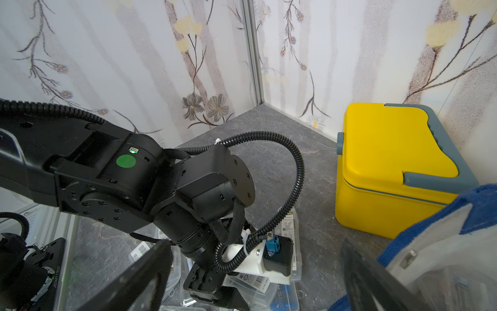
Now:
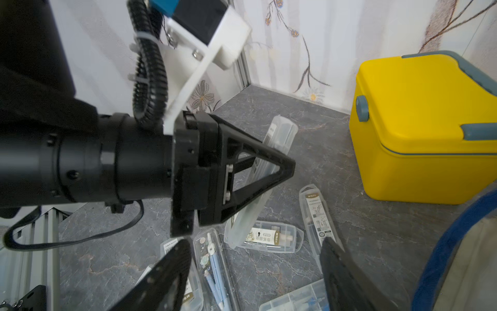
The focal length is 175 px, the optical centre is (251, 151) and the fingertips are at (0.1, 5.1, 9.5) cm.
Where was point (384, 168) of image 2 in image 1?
[345, 198]
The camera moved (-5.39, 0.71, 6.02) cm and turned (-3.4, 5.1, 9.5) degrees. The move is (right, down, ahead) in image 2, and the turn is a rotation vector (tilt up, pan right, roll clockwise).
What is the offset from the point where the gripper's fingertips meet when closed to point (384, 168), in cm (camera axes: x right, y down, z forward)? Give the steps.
In image 1: (345, 198)
Lens distortion: small
With the camera's turn undone = (345, 198) rotated by (3.4, -5.1, -9.5) degrees = (330, 171)
Parallax in x = 330 - 384 = -54 px
Pixels from centre = 330 - 251 = 79 px
Depth = (focal length * move right - pixels from centre * move ahead) / parallax = (175 * (-5.39) - 79 * 6.02) / (-54) = (-943.25 - 475.58) / (-54) = -1418.83 / (-54) = 26.3 cm
Right of the camera = (x - centre x) * depth / focal length = (384 - 251) * 26.3 / 175 = 20.0 cm
Down from the camera = (y - centre y) * depth / focal length = (168 - 151) * 26.3 / 175 = 2.6 cm
Offset = (right, down, depth) - fingertips = (20.0, 2.6, 26.3) - (0.1, 5.1, 9.5) = (19.9, -2.5, 16.8) cm
Between the fingers? no
